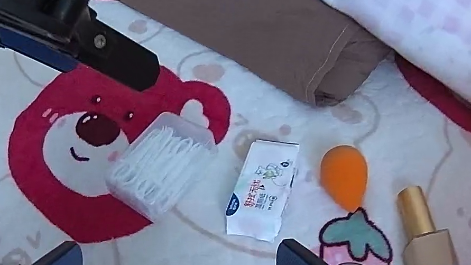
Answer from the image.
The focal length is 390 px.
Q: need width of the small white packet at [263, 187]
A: My estimate is 0.043 m.
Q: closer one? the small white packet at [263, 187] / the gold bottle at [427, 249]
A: Pretty sure it's the gold bottle.
